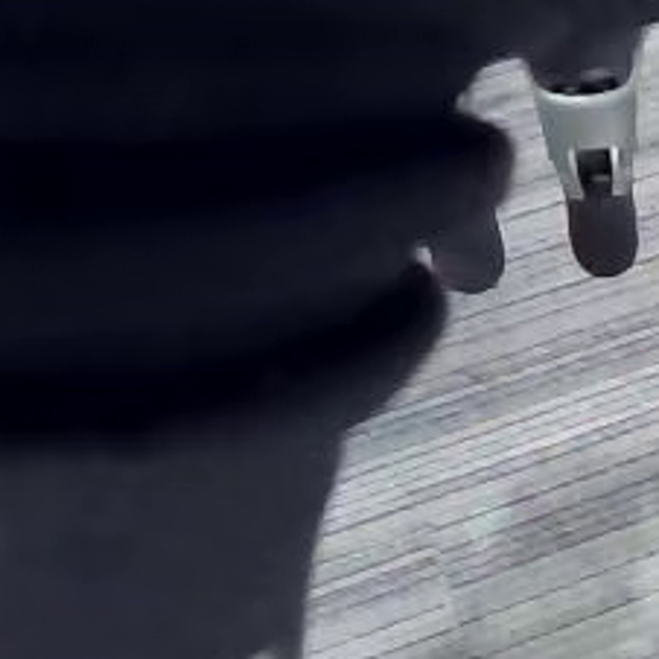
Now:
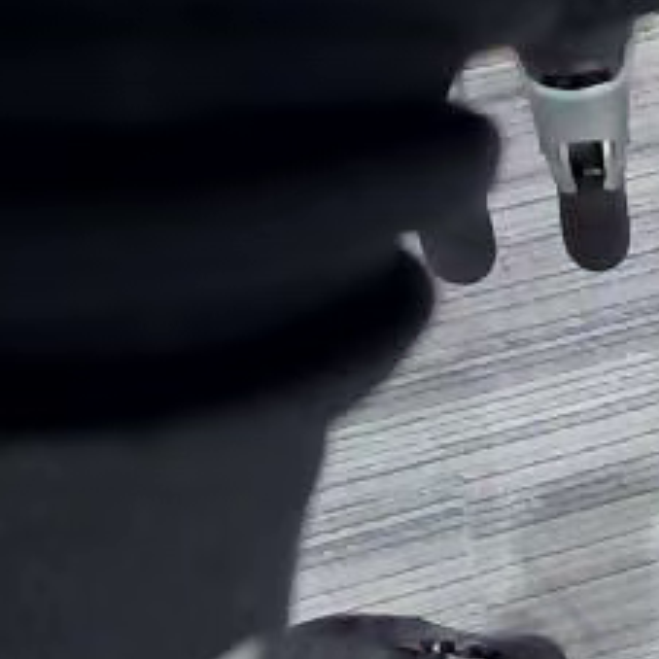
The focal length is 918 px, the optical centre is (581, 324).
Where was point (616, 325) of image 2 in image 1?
[586, 350]
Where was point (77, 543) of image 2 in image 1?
on the gripper
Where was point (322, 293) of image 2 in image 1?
on the gripper
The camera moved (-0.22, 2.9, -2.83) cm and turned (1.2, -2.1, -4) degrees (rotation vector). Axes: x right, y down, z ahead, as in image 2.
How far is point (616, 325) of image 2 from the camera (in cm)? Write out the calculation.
In image 1: (586, 350)
Lens distortion: small
Without the rotation = (586, 350) rotated by (-1.2, 2.1, 4) degrees = (617, 371)
Disparity in y = 371 - 325 = 46 px
Pixels from centre = 371 - 324 = 47 px
Depth = (focal length * move down - pixels from centre * move ahead) / disparity = (918 * 2.9 - 47 * (-2.83)) / 46 = (2662.2 - (-133.01)) / 46 = 2795.21 / 46 = 60.8 cm
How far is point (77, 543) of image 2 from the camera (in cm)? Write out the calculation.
In image 1: it moves with the camera, so can't triangulate
Depth by eye ≈ 6.3 cm
